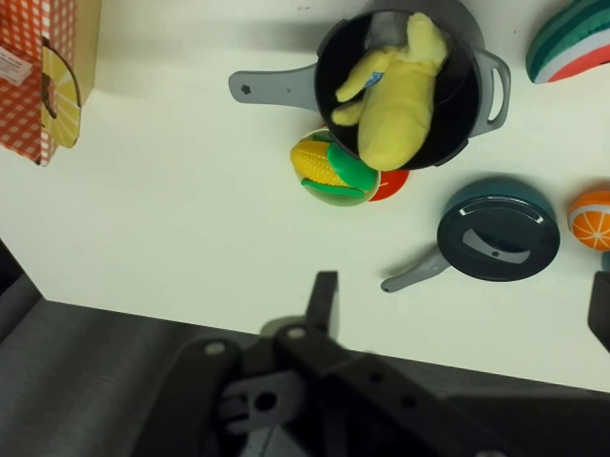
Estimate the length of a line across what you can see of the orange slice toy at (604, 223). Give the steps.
Physical size ≈ 5.4 cm
Edges: (599, 189), (609, 250)
Apparent size = √((609 - 599)² + (250 - 189)²) = 62 px
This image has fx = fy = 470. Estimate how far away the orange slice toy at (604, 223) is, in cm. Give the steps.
Distance = focal length · physical size / apparent size = 470 · 5.4 / 62 = 40.9 cm
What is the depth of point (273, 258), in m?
0.574
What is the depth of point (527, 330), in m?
0.570
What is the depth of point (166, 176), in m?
0.518
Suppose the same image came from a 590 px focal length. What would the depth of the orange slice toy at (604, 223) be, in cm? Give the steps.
Distance = focal length · physical size / apparent size = 590 · 5.4 / 62 = 51.4 cm
